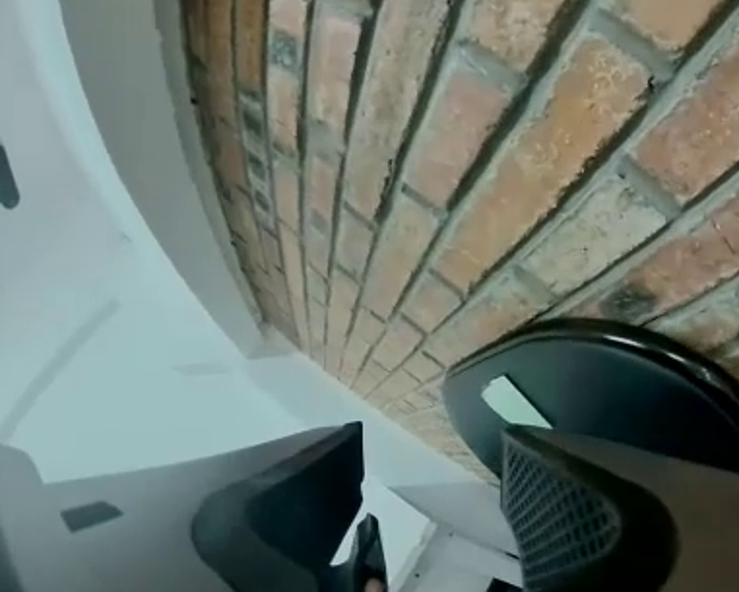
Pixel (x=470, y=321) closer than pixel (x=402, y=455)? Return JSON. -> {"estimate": true}
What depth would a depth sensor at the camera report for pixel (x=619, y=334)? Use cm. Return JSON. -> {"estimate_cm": 14.5}
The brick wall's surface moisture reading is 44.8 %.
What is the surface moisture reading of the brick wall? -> 44.8 %
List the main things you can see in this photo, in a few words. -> Brick wall, black curved panel, gripper fingers, pale smooth surfaces
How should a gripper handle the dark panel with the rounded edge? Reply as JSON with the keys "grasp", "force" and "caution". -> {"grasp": "pinch the rim with one finger on each face", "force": "gentle but firm", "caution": "check that it is free to move and avoid scraping it on nearby surfaces"}
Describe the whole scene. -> A wide-angle camera looks past two dark-tipped gripper fingers towards a wall of orange and tan bricks with grey mortar. A black panel with a curved edge and a small pale rectangle on it is on the right, in front of the bricks. Smooth pale surfaces fill much of the left side.
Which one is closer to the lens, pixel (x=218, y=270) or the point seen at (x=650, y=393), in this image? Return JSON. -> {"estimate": "point seen at (x=650, y=393)"}
